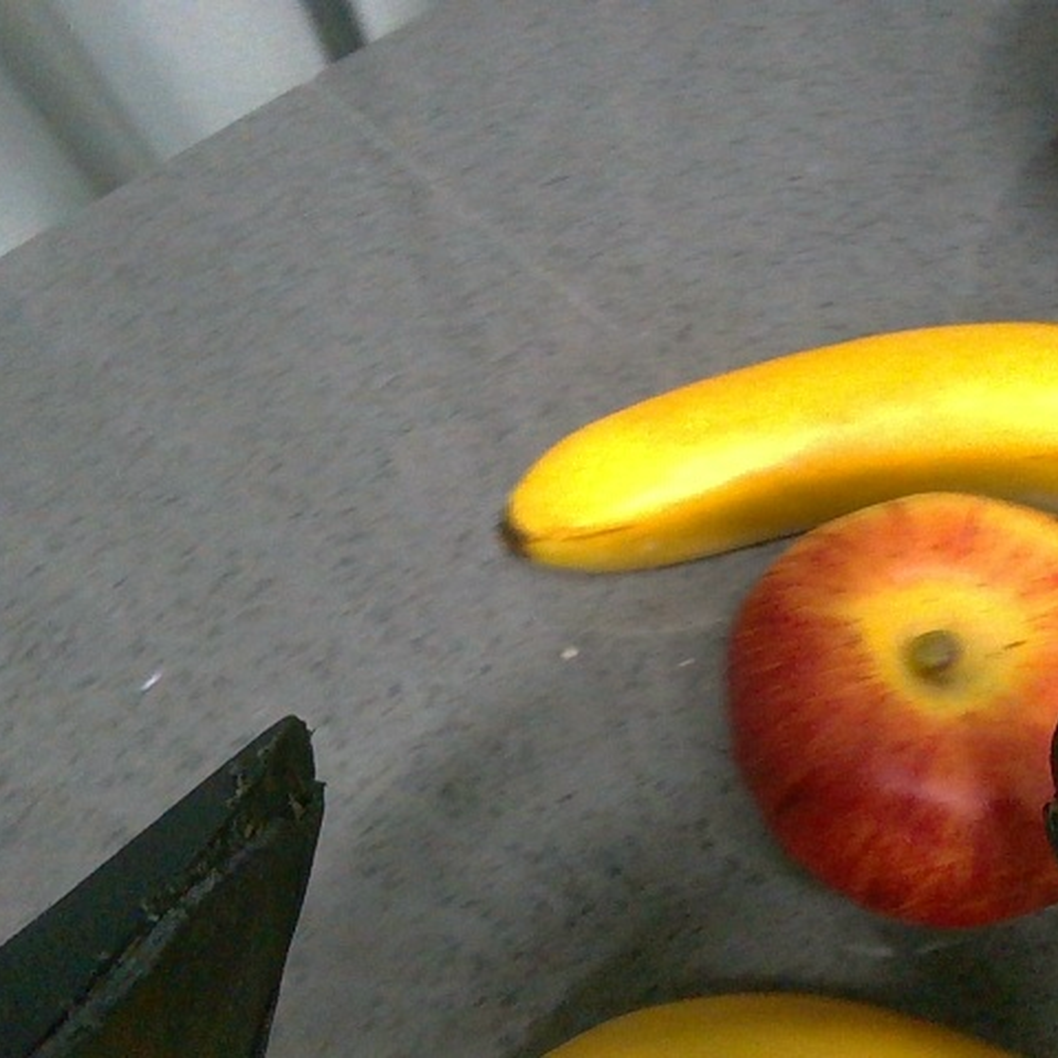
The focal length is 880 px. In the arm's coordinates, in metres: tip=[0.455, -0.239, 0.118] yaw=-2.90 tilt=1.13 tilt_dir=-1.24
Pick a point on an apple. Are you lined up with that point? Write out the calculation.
Apple: pixel (911, 649)
Where the gripper would land, going straight down: (695, 904)
Error right in the image ≈ 0.036 m
Error up in the image ≈ 0.022 m
Image right, in the arm's axes = (cos(yaw), sin(yaw)) = (cos(-2.90), sin(-2.90)) = (-0.971, -0.239)
Image up, in the arm's axes = (-sin(yaw), cos(yaw)) = (0.239, -0.971)
Move = error right × image right + error up × image up = 0.036 × (-0.971, -0.239) + 0.022 × (0.239, -0.971) = (-0.030, -0.030) m
Target = tip + move = (0.455, -0.239) + (-0.030, -0.030) = (0.425, -0.269) m
Length of the move = √((-0.030)² + (-0.030)²) = 0.042 m
Lined up (within 0.02 m)? 0.042 ≥ 0.02, so no
